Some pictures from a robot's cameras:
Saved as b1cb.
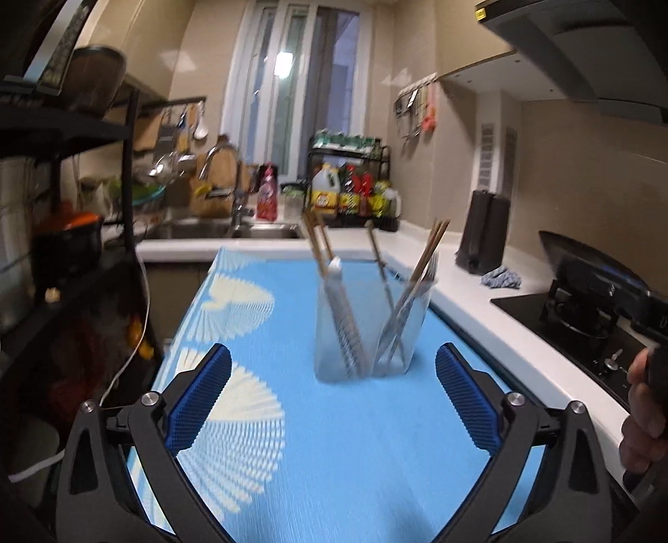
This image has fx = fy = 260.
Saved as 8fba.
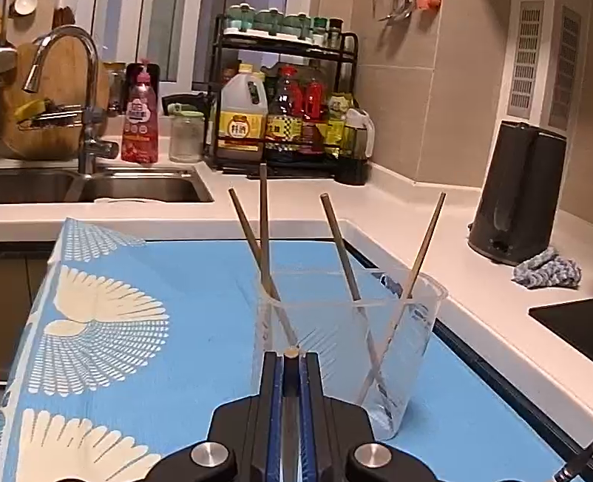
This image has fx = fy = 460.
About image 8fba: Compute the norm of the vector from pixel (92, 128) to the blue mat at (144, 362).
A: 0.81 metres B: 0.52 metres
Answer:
A
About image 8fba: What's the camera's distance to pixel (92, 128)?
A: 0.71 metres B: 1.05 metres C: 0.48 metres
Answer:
B
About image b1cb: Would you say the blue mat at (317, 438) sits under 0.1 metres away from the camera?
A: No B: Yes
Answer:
A
